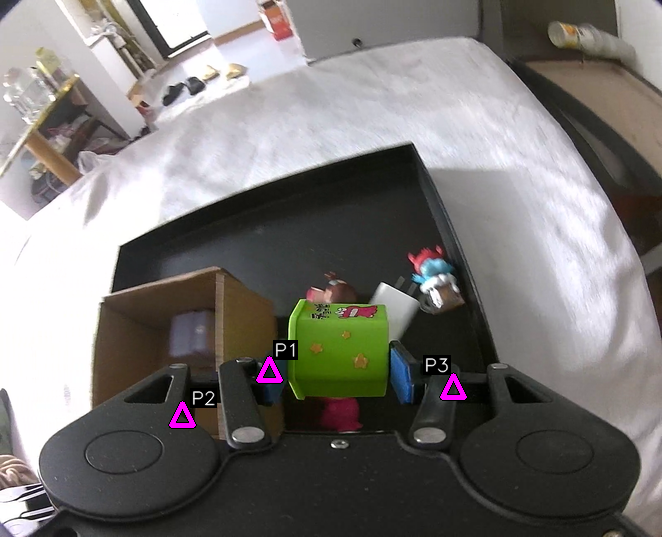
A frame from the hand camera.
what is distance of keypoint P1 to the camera 9.9 cm or so.
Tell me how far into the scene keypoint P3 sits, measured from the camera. The depth is 7.7 cm.
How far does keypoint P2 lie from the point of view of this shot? Close to 6.2 cm.
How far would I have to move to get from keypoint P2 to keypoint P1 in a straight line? My estimate is 4.3 cm.
